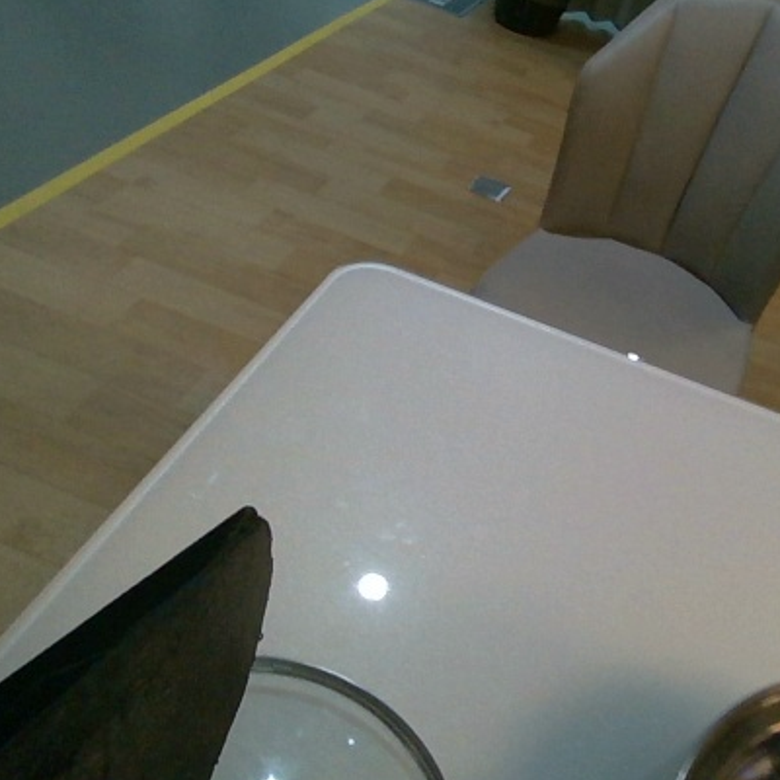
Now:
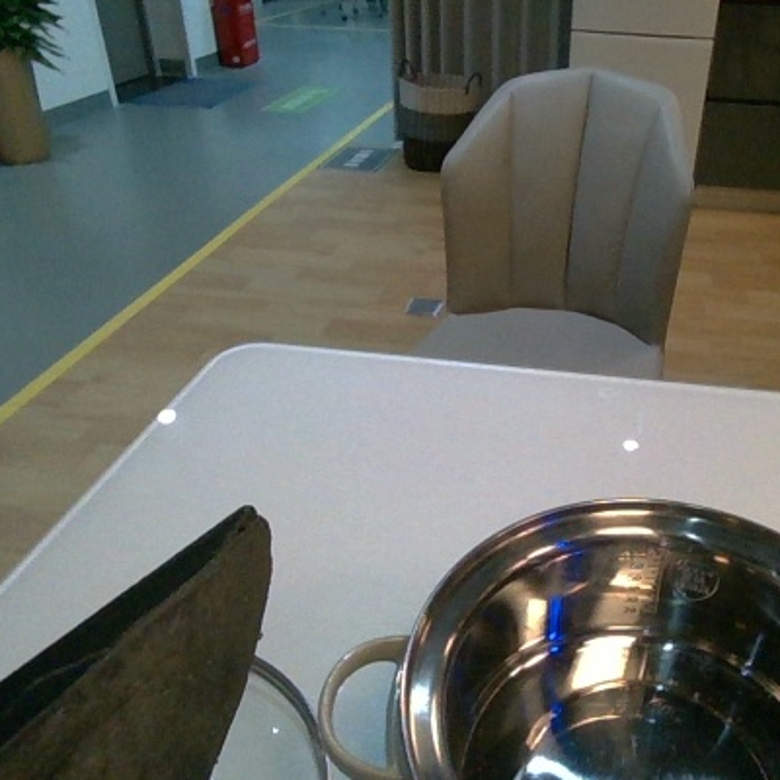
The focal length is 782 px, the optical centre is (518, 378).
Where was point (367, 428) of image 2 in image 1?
[500, 407]
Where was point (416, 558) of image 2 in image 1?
[551, 596]
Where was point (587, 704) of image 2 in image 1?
out of view
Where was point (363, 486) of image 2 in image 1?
[495, 485]
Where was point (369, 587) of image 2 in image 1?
[502, 623]
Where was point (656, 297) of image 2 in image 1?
[765, 274]
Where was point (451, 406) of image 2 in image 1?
[589, 401]
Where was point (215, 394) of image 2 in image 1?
[336, 322]
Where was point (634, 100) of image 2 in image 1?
out of view
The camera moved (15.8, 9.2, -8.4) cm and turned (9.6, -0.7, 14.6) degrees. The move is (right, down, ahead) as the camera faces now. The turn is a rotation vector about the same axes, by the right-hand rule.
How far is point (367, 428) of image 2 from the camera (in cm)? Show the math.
Match in image 1: (500, 407)
Lens distortion: small
With the camera's turn undone = (500, 407) rotated by (-9.6, 0.7, -14.6) degrees = (534, 541)
Disparity in x = 534 - 367 = 167 px
Pixels from centre = 534 - 518 = 16 px
Depth = (focal length * move right - pixels from centre * move ahead) / disparity = (782 * 15.8 - 16 * (-8.4)) / 167 = (12355.6 - (-134.4)) / 167 = 12490 / 167 = 74.8 cm
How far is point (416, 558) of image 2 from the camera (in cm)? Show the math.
Match in image 1: (551, 596)
Lens distortion: small
With the camera's turn undone = (551, 596) rotated by (-9.6, 0.7, -14.6) degrees = (638, 726)
Disparity in x = 638 - 416 = 222 px
Pixels from centre = 638 - 518 = 120 px
Depth = (focal length * move right - pixels from centre * move ahead) / disparity = (782 * 15.8 - 120 * (-8.4)) / 222 = (12355.6 - (-1008)) / 222 = 13363.6 / 222 = 60.2 cm
